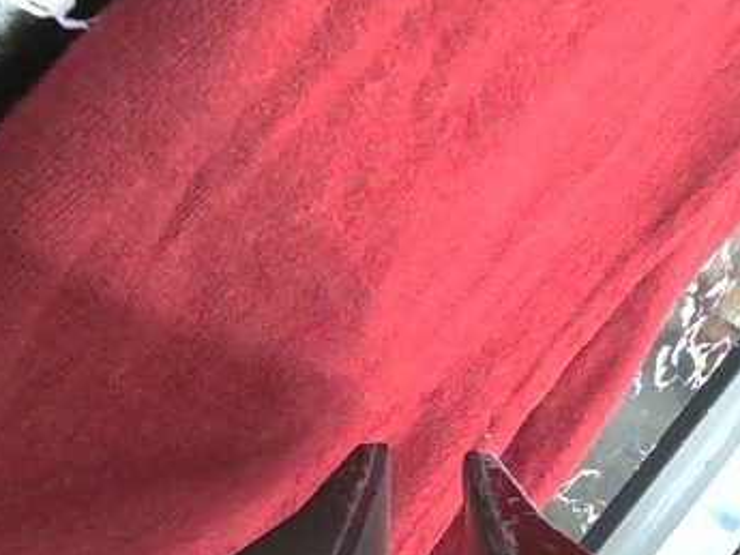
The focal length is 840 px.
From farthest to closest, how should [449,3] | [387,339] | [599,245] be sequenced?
[599,245] > [387,339] > [449,3]

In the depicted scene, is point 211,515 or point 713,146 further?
point 713,146

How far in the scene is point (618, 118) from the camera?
0.167 meters

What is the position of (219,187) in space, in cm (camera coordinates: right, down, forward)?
(-1.9, -1.1, 10.9)

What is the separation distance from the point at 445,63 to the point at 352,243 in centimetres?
3.0

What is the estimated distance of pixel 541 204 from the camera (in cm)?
16.5

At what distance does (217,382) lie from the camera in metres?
0.126

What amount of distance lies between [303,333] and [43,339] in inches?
1.71

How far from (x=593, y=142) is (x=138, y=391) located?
0.328 ft

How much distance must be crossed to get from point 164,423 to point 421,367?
5.7 cm

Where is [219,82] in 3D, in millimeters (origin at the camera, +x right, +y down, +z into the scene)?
(-17, -22, 99)

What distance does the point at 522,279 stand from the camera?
17.3cm

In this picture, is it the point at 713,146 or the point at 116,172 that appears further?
the point at 713,146

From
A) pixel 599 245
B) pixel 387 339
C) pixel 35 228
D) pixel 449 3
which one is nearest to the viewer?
pixel 35 228

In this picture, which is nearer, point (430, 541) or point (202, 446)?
point (202, 446)

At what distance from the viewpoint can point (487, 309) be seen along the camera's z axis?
0.169 metres

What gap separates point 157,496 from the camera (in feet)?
0.417

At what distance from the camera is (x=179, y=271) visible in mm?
111

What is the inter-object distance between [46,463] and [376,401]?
6.4 cm

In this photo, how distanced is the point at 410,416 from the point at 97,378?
0.075 metres

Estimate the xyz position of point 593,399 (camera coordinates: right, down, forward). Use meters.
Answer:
(0.058, 0.032, 0.211)

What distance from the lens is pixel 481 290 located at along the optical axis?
0.540 ft

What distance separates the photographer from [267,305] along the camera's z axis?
12.6cm
